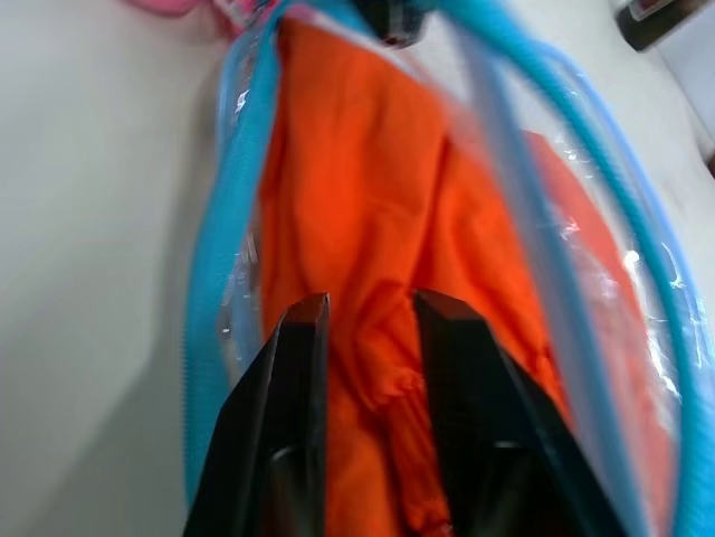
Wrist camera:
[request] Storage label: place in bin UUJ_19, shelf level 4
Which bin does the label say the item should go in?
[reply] The label says it should go in bin UUJ_19.
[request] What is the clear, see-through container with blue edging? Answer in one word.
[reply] Bag
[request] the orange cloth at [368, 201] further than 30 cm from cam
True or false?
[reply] False
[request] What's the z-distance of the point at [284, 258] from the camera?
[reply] 12.4 cm
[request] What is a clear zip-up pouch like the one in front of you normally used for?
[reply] Storing and carrying small items
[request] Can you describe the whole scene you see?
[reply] My two dark gripper fingers are reaching towards bright orange fabric in a clear pouch with blue trim. The pouch rests on a pale surface. There is something pink at the top left and a dark object near the top right corner, both only partly in view.
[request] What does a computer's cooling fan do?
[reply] It moves air through the computer to carry heat away from its parts.
